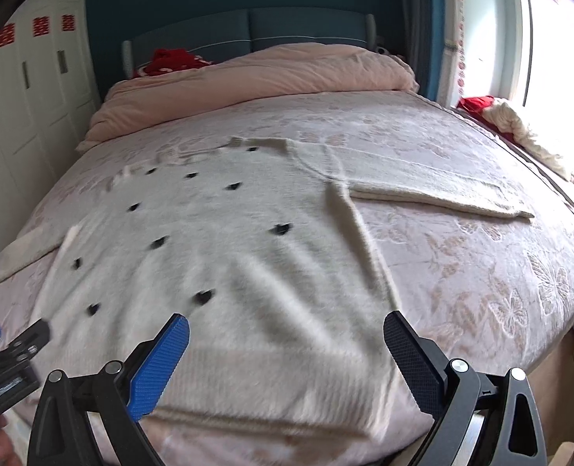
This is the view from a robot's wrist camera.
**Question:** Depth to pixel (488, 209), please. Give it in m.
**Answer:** 0.31 metres

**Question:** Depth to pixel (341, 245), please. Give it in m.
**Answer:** 0.27 metres

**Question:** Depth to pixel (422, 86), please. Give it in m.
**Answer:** 1.46 metres

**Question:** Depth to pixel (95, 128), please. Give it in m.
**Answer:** 0.77 metres

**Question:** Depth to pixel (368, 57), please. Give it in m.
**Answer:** 1.14 metres

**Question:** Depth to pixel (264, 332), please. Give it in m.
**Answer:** 0.19 metres

